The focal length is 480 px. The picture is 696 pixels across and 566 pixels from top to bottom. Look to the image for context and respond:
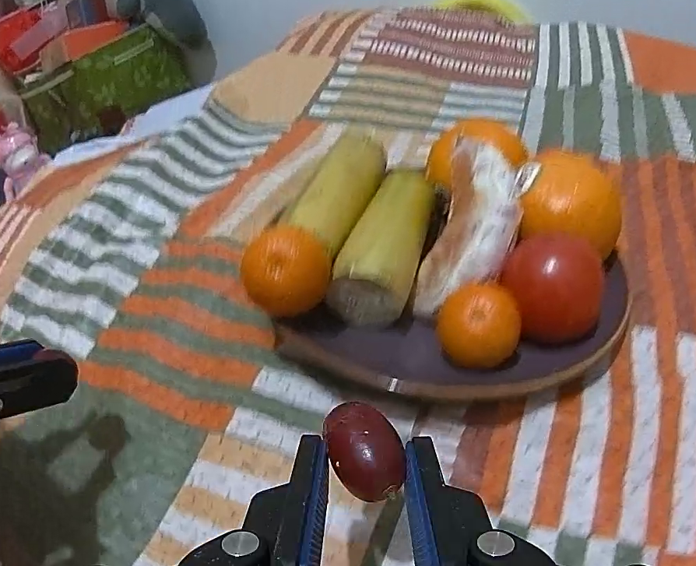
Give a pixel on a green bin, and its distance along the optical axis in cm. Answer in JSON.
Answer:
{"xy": [103, 77], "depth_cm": 124.2}

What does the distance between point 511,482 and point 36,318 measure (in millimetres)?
303

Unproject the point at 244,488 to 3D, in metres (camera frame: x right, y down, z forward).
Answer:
(-0.041, 0.080, 0.174)

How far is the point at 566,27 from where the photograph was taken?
1.608 feet

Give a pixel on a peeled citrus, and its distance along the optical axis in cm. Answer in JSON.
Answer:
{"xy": [472, 235], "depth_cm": 20.8}

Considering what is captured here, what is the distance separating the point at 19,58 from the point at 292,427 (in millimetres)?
1653

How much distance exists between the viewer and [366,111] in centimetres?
42.7

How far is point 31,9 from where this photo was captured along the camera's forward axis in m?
1.316

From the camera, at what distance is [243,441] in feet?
0.628

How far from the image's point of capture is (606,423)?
16.8cm

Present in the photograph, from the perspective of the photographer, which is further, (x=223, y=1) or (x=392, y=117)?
(x=223, y=1)

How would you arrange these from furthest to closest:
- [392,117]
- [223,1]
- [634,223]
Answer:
[223,1]
[392,117]
[634,223]

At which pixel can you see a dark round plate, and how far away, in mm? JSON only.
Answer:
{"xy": [391, 356], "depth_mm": 197}

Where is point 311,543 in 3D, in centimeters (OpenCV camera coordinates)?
(-0.7, 4.7, 7.7)

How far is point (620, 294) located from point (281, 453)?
174 millimetres

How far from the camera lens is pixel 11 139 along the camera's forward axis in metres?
0.769

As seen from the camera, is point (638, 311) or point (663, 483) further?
point (638, 311)

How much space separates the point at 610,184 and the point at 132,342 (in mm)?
267

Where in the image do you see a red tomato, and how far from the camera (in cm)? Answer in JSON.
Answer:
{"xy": [552, 286], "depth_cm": 18.4}

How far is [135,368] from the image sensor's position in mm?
231

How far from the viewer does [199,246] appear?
0.293 m
